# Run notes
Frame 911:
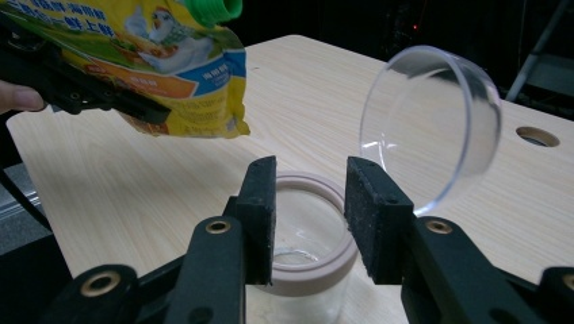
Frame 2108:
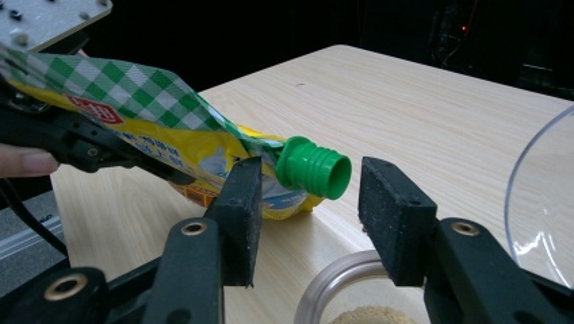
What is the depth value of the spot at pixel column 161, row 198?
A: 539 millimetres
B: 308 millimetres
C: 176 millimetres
B

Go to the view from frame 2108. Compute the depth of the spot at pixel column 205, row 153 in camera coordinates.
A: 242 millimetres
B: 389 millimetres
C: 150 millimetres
C

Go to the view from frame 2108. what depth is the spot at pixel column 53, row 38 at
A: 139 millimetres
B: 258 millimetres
A

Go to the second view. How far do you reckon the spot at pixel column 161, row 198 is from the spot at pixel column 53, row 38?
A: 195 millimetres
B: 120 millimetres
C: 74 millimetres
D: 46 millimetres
A

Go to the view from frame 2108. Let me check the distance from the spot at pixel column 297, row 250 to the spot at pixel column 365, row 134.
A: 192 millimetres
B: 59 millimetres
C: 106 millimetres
A

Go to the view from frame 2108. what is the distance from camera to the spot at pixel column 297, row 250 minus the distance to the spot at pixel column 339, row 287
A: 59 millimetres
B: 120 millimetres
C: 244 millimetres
B

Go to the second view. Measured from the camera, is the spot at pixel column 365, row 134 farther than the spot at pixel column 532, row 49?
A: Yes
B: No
B

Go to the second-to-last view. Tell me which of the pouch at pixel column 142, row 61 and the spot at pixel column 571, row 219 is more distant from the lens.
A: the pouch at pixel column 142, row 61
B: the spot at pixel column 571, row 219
B

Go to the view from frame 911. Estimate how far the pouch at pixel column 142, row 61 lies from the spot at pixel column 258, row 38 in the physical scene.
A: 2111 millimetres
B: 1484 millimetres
B

